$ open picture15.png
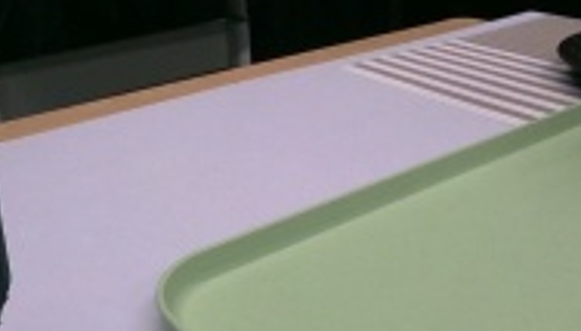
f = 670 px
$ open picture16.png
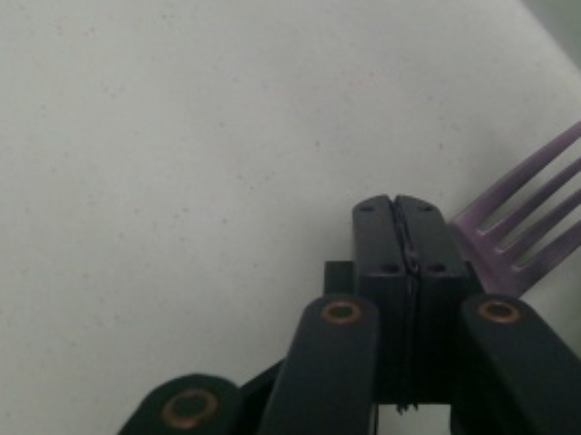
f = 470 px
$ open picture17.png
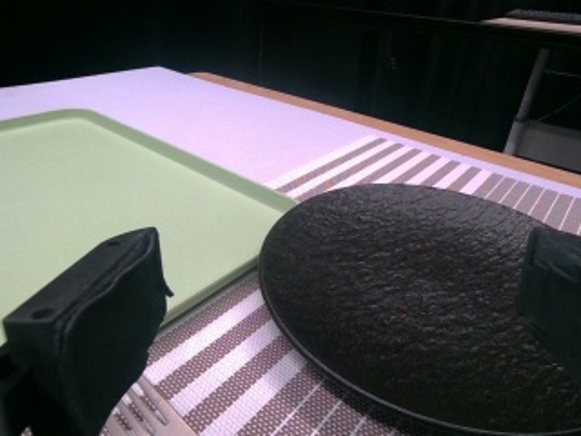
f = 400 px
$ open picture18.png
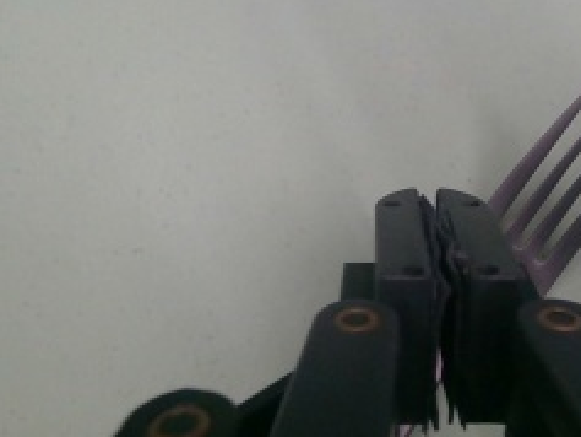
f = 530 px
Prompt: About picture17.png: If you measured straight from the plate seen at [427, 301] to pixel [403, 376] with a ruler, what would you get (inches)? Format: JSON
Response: {"estimate_in": 2.5}

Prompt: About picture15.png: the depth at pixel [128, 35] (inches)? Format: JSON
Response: {"estimate_in": 76.7}

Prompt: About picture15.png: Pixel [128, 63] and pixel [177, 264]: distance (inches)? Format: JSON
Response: {"estimate_in": 59.5}

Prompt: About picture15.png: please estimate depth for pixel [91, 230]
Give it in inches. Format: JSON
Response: {"estimate_in": 13.8}

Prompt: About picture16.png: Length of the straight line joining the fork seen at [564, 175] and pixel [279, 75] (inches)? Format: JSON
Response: {"estimate_in": 3.0}

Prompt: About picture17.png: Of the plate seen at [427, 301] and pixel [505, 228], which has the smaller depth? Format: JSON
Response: {"estimate": "plate seen at [427, 301]"}

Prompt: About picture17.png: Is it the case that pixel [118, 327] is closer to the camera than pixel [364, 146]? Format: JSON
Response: {"estimate": true}

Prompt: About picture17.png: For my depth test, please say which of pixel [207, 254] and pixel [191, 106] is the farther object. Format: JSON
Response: {"estimate": "pixel [191, 106]"}

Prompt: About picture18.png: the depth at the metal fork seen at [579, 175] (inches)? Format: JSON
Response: {"estimate_in": 4.9}

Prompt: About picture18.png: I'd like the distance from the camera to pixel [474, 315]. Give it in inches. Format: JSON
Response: {"estimate_in": 2.9}

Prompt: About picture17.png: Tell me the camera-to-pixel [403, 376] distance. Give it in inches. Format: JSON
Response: {"estimate_in": 6.7}

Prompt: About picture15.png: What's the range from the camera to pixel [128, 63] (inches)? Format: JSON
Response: {"estimate_in": 68.0}

